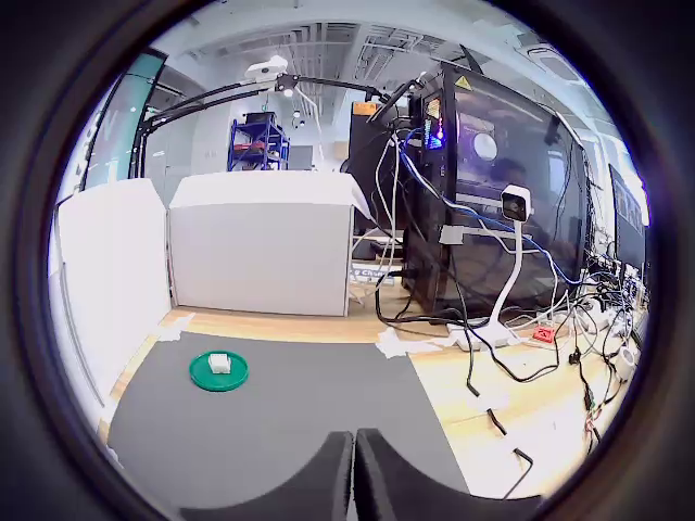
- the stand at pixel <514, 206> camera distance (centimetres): 40
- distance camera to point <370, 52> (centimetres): 306
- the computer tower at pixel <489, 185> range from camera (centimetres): 46
